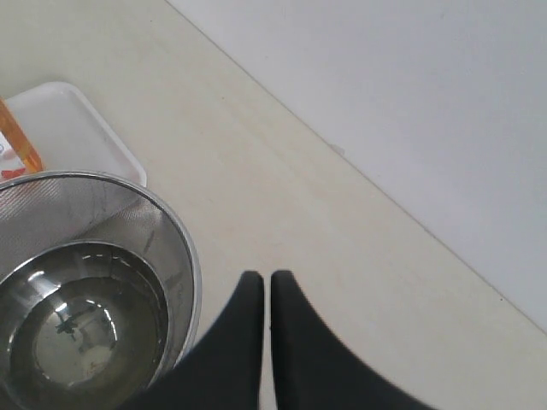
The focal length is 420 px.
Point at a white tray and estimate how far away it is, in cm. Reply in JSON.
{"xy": [67, 131], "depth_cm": 46.7}
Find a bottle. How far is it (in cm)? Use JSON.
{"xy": [20, 158], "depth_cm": 38.6}
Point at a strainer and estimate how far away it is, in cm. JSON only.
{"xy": [101, 279], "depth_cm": 34.7}
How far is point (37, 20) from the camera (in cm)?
56.0
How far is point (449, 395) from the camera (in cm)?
36.2
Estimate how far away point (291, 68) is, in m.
0.47
